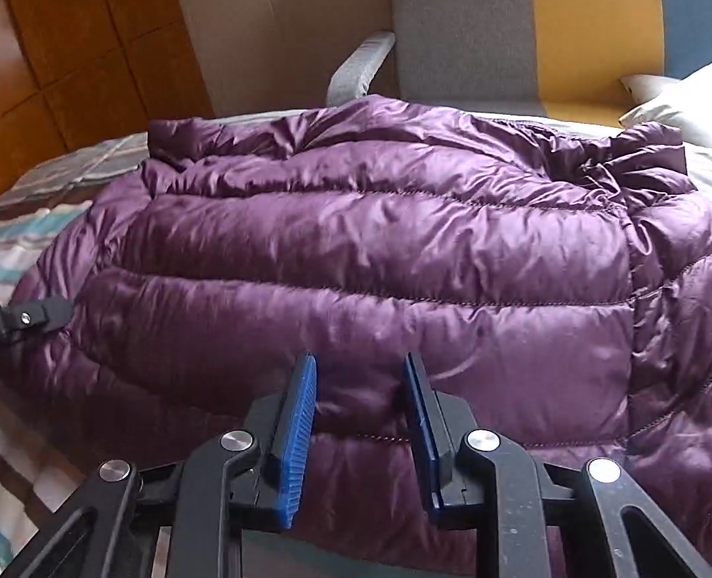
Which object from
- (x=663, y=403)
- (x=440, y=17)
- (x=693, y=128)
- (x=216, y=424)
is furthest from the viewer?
(x=440, y=17)

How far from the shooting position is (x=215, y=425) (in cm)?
15.2

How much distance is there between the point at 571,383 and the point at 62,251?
29.0 centimetres

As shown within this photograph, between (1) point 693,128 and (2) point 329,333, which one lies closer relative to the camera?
(2) point 329,333

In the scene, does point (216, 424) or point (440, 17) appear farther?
point (440, 17)

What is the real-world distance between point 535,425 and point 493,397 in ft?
0.062

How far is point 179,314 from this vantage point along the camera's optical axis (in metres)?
0.167

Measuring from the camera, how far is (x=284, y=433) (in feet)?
0.271

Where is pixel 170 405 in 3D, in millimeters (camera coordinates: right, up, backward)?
(-82, -52, -160)

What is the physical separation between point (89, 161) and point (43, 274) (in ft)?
1.507

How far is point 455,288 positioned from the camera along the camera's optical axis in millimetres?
151

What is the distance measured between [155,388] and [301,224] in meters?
0.100

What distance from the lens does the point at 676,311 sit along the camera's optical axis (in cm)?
12.6

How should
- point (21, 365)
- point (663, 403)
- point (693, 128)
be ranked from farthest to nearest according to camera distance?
point (693, 128) → point (21, 365) → point (663, 403)

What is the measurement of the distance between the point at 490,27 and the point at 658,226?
3.013 ft

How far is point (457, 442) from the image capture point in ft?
0.262

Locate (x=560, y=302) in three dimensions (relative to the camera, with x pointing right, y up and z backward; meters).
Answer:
(0.080, -0.006, -0.144)

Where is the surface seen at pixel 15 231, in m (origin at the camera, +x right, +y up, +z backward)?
(-0.508, 0.076, -0.439)

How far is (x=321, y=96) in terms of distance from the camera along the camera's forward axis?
140.0cm

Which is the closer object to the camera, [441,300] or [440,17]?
[441,300]

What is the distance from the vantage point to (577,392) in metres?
0.128

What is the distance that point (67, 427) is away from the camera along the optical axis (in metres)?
0.172
